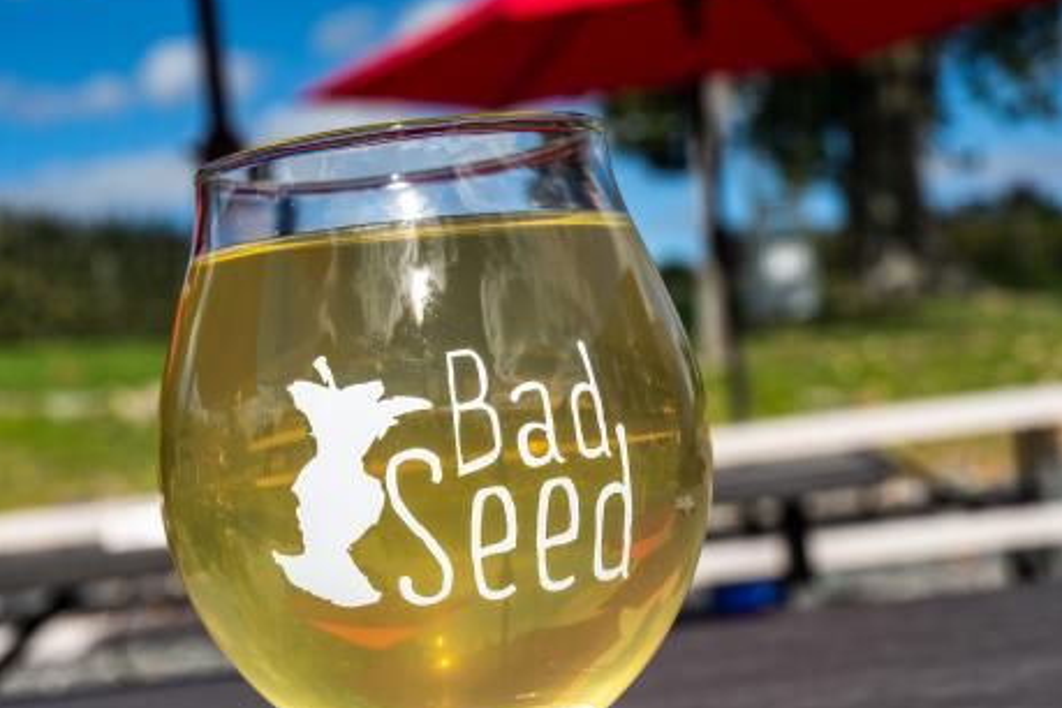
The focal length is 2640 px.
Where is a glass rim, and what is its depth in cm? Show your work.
Position in the image: (392, 133)
Endpoints: (197, 174), (600, 123)
Size in pixels = √((600 - 197)² + (174 - 123)²) = 406 px
Actual size ≈ 6.4 cm
Distance from the camera = focal length × actual size / size in pixels = 2640 × 6.4 / 406 = 41.6 cm
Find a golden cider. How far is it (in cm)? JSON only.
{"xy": [436, 482], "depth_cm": 41.2}
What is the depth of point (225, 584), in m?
0.420
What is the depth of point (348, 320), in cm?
41.4
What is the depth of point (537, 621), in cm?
41.3
